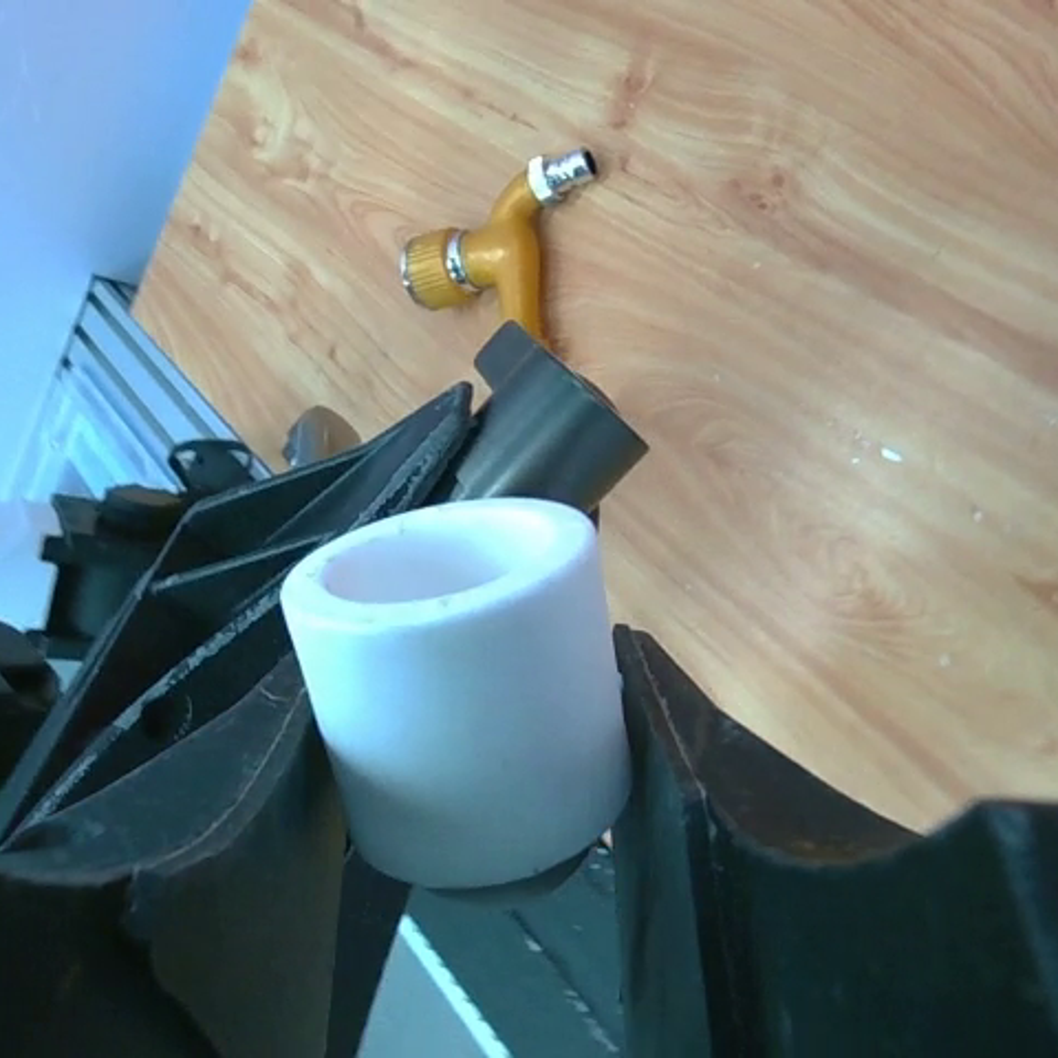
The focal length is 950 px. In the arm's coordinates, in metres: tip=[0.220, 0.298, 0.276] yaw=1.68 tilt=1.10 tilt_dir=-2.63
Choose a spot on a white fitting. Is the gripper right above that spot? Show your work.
White fitting: at (441, 605)
Going straight down, the gripper lands at: (904, 613)
Offset right in the image ~ 0.036 m, ignoring height (the point only appears left of the landing spot because of the viewpoint)
Offset up in the image ~ 0.005 m
Image right, in the arm's axes = (cos(yaw), sin(yaw)) = (cos(1.68), sin(1.68)) = (-0.109, 0.994)
Image up, in the arm's axes = (-sin(yaw), cos(yaw)) = (-0.994, -0.109)
Move = offset right * image right + offset up * image up = 0.036 * (-0.109, 0.994) + 0.005 * (-0.994, -0.109) = (-0.009, 0.035) m
Target = tip + move = (0.220, 0.298) + (-0.009, 0.035) = (0.211, 0.333) m
Length of the move = sqrt((-0.009)**2 + 0.035**2) = 0.036 m
Lined up (within 0.02 m)? 0.036 >= 0.02, so no
